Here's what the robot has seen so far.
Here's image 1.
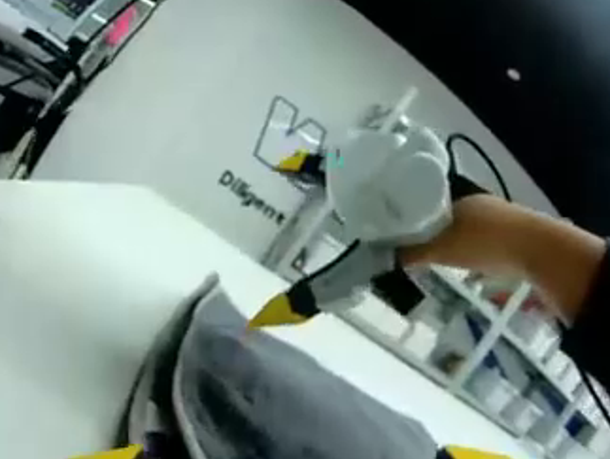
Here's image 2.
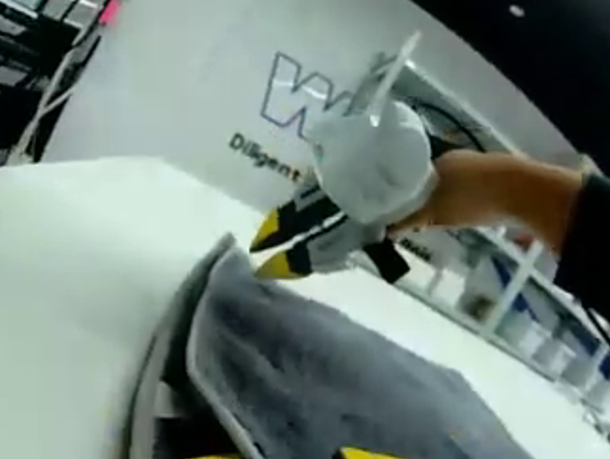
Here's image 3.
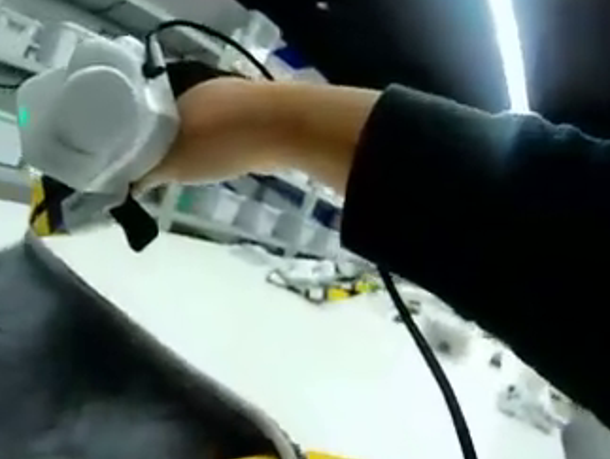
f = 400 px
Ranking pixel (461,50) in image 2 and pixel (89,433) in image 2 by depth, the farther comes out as pixel (461,50) in image 2.
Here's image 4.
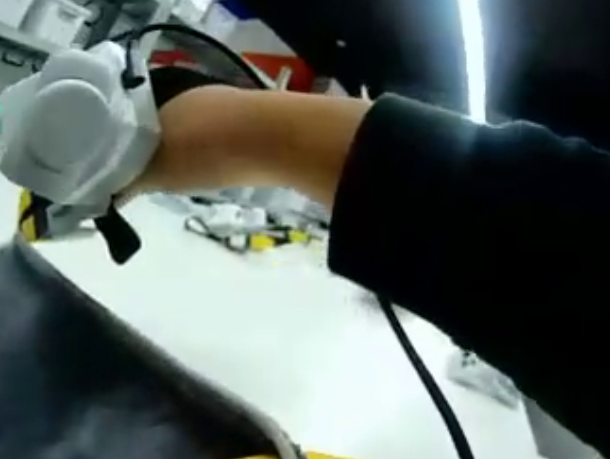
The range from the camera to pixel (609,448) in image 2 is 2.3 ft.
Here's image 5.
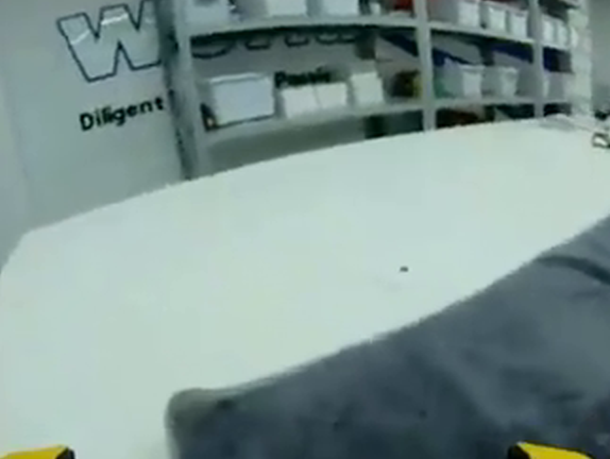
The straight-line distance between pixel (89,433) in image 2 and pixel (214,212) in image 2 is 1.9 ft.
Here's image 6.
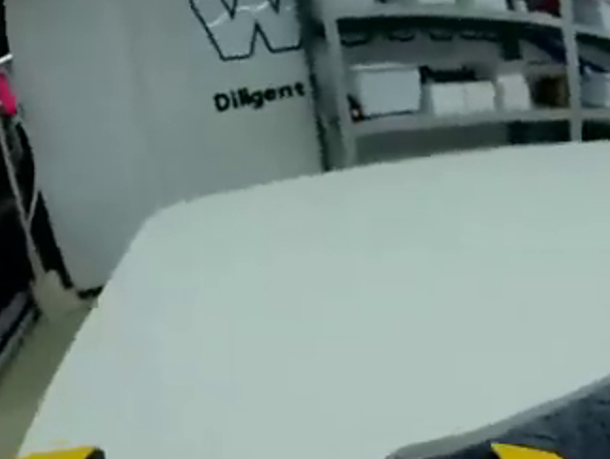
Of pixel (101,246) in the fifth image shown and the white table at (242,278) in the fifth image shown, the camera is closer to the white table at (242,278) in the fifth image shown.
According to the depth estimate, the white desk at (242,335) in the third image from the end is 1.4 ft from the camera.
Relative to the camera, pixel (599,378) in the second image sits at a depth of 10.2 ft.
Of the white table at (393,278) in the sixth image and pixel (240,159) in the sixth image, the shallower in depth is the white table at (393,278) in the sixth image.
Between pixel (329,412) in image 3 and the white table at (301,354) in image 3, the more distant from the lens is the white table at (301,354) in image 3.
